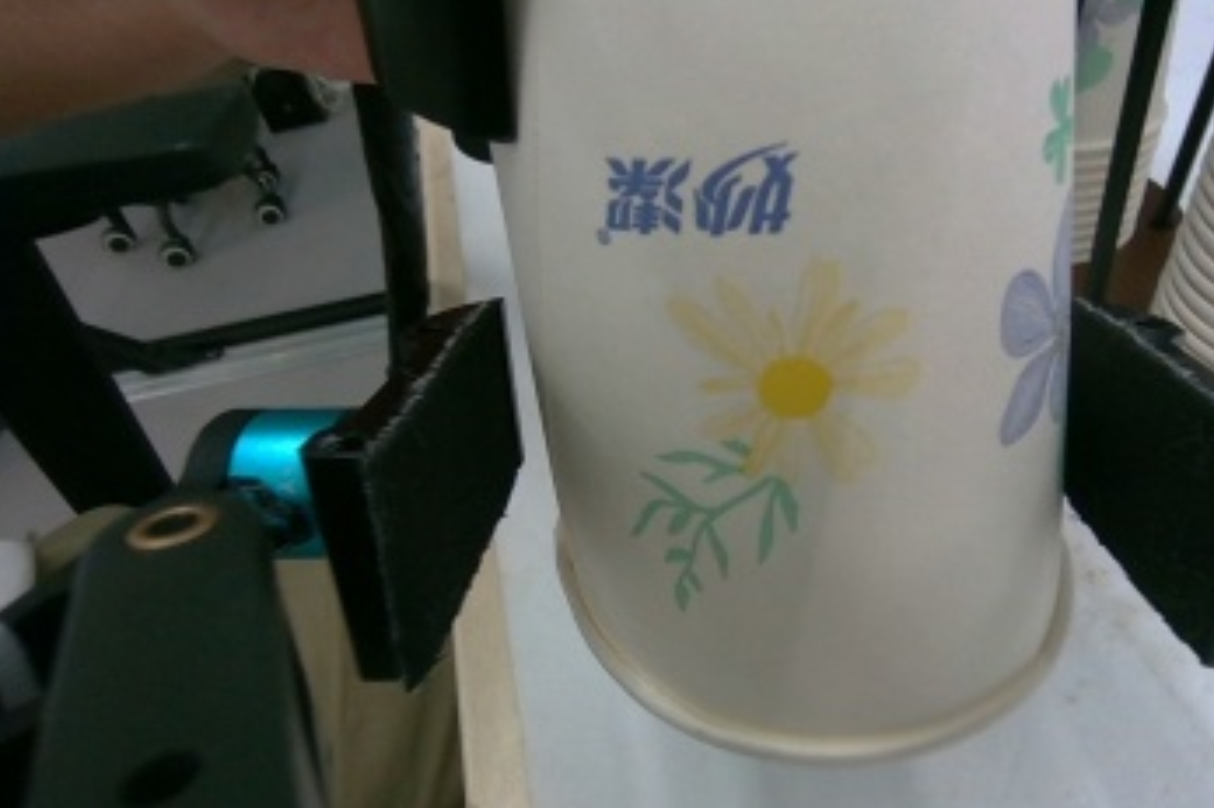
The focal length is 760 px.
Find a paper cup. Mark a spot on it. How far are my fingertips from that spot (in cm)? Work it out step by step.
Where the fingertips would meet: pixel (779, 432), depth ≈ 11.2 cm
Paper cup: pixel (785, 169), depth ≈ 7.0 cm
Forward = object depth - fingertip depth = 7.0 - 11.2 = -4.2 cm
Right of the fingertips ≈ -0.3 cm
Down from the fingertips ≈ -2.7 cm
Distance = sqrt(forward^2 + right^2 + down^2) = sqrt((-4.2)^2 + (-0.3)^2 + (-2.7)^2) = 5.0 cm
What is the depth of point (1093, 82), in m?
0.229
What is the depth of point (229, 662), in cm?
5.3
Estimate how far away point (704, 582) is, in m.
0.090
